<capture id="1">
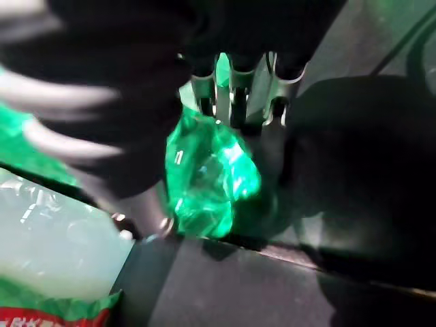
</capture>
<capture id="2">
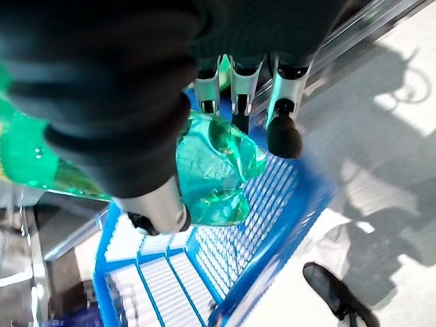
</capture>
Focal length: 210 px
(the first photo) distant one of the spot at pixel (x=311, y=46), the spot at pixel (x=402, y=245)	spot at pixel (x=402, y=245)
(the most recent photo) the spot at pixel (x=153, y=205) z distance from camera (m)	0.08
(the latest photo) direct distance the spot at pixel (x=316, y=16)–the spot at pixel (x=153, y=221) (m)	0.09
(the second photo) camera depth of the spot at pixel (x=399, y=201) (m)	0.50
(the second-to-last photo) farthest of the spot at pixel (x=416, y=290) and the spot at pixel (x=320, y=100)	spot at pixel (x=320, y=100)
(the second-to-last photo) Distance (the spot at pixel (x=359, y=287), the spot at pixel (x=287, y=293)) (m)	0.04
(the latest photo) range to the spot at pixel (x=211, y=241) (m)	0.48
